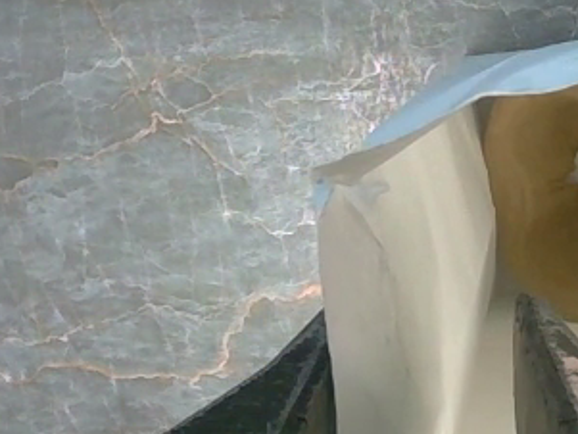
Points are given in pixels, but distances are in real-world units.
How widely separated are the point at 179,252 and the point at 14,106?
10.1cm

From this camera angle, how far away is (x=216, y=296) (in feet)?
1.336

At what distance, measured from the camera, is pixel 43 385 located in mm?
446

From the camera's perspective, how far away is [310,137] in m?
0.375

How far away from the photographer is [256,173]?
38.7 centimetres

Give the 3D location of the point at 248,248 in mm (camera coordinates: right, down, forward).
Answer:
(-17, 15, 396)

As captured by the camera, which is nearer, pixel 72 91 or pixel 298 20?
pixel 298 20

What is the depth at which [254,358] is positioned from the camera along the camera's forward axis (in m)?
0.409

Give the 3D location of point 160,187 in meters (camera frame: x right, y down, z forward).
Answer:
(-0.057, -0.014, 0.402)

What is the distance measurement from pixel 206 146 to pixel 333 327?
277 mm

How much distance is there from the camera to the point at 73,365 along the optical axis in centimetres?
43.8

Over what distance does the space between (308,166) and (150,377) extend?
136 millimetres

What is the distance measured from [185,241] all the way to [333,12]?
0.128 m

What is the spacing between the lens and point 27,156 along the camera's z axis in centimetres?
41.6

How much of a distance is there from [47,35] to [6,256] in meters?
0.110

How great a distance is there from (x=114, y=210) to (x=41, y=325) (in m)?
0.074

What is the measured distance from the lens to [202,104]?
0.386 meters

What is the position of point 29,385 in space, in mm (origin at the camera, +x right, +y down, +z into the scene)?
(-127, 84, 448)

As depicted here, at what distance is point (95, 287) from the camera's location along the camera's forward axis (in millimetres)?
424
